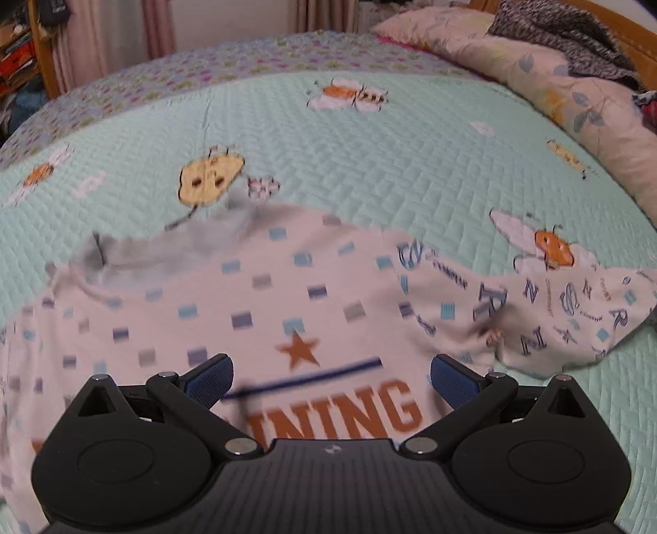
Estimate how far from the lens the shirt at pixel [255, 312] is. Approximately 19.3 cm.
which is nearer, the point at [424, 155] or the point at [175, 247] The point at [175, 247].
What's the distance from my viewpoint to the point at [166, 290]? Approximately 19.9 cm.
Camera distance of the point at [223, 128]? Approximately 36.2 cm.
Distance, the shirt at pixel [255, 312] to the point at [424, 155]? Approximately 27.0 cm.
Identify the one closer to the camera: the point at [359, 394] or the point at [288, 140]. The point at [359, 394].
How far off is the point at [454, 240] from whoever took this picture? Approximately 24.0 cm.
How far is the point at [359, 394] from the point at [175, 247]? Approximately 17.8 cm.
